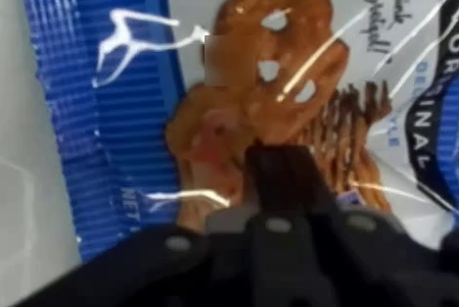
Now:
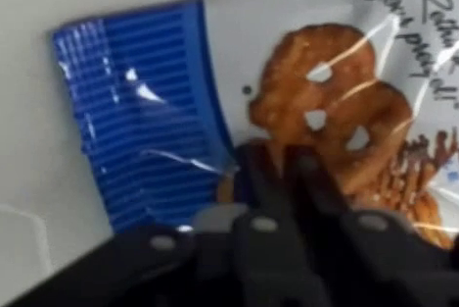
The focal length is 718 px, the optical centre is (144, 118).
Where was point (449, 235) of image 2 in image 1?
[392, 203]
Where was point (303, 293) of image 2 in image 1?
on the gripper
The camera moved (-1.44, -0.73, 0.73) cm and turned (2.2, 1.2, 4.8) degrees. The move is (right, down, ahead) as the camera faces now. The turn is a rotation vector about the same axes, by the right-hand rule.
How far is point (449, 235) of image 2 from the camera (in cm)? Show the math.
Same point in image 1: (392, 203)
Lens distortion: small
Corrected for the turn = (392, 203) rotated by (-2.2, -1.2, -4.8) degrees = (384, 210)
Shift in x = 384 − 449 = -65 px
Pixels from centre = 384 − 144 = 240 px
Depth = (focal length × move right − pixels from centre × move ahead) / shift = (718 × (-1.44) − 240 × 0.73) / (-65) = (-1033.92 − 175.2) / (-65) = -1209.12 / (-65) = 18.6 cm
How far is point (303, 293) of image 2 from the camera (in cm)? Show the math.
Same point in image 1: it moves with the camera, so can't triangulate
Depth by eye ≈ 10.0 cm
